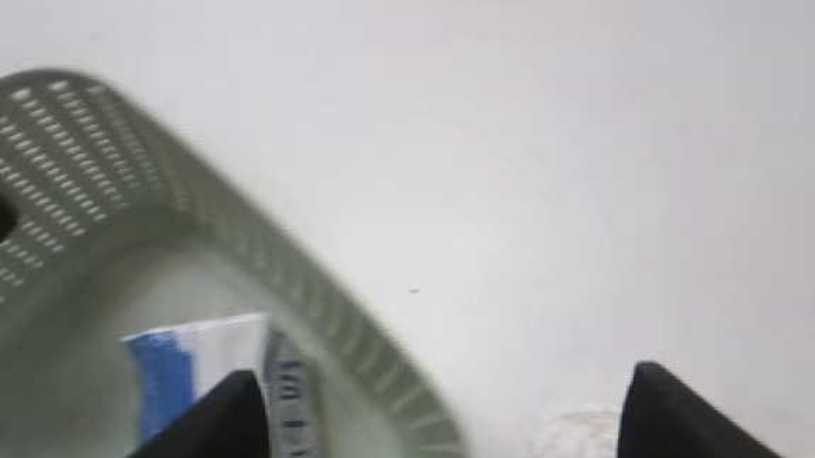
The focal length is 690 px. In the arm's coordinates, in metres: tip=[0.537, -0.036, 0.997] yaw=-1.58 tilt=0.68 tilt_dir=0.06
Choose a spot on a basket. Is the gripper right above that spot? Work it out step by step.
Basket: pixel (410, 433)
Spot straight below the gripper: (467, 444)
Error right in the image ~ -0.027 m
Error up in the image ~ 0.006 m
Image right, in the arm's axes = (cos(yaw), sin(yaw)) = (cos(-1.58), sin(-1.58)) = (-0.009, -1.000)
Image up, in the arm's axes = (-sin(yaw), cos(yaw)) = (1.000, -0.009)
Move = error right * image right + error up * image up = -0.027 * (-0.009, -1.000) + 0.006 * (1.000, -0.009) = (0.006, 0.027) m
New position = tip + move = (0.537, -0.036) + (0.006, 0.027) = (0.543, -0.009) m
Length of the move = sqrt(0.006**2 + 0.027**2) = 0.028 m
Lined up (within 0.02 m)? 0.028 >= 0.02, so no
